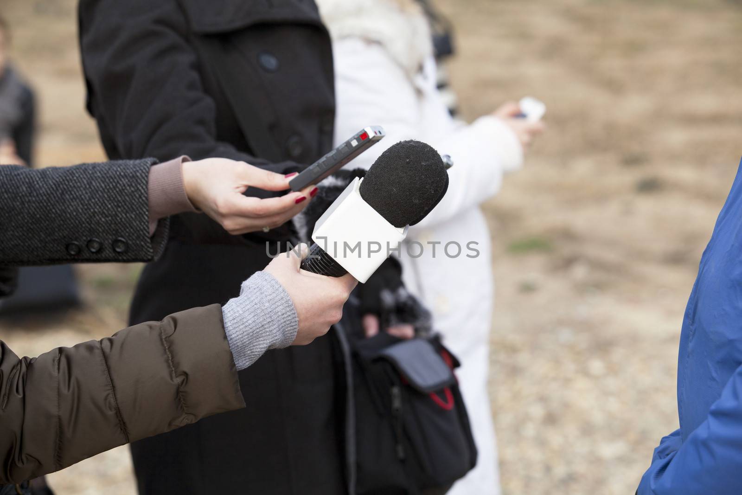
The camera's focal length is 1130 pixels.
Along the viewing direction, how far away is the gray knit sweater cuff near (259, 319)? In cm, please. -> 101.4
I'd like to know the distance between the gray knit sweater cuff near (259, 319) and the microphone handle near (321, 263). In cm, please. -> 8.0
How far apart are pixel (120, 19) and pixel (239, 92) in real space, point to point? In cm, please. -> 15.6
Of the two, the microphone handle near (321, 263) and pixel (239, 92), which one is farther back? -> pixel (239, 92)
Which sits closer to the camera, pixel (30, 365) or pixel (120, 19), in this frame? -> pixel (30, 365)
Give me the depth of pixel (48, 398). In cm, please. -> 97.3
